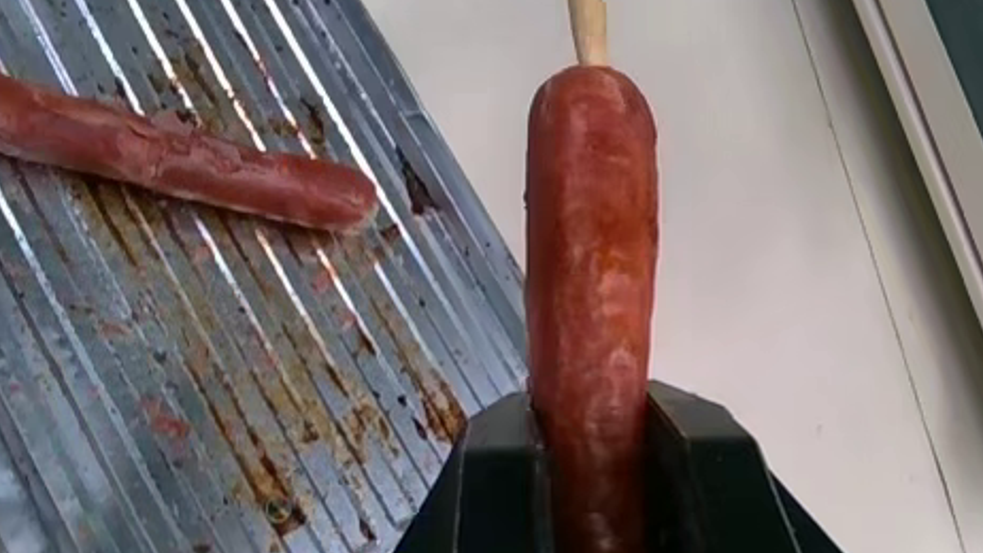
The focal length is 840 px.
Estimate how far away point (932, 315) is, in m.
0.355
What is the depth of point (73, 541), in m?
0.166
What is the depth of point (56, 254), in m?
0.186
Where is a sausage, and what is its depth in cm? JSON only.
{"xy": [13, 118], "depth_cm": 17.6}
